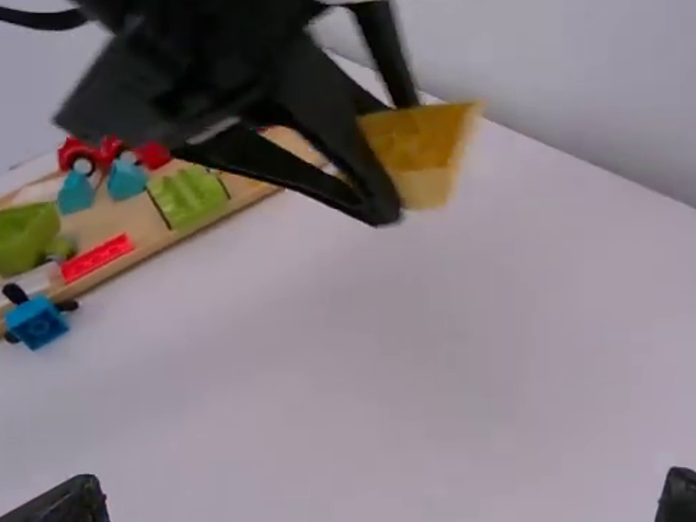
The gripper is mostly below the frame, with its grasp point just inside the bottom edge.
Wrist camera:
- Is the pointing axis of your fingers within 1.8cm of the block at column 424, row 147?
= No.
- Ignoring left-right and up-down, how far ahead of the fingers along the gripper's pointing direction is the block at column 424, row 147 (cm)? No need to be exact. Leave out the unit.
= 12
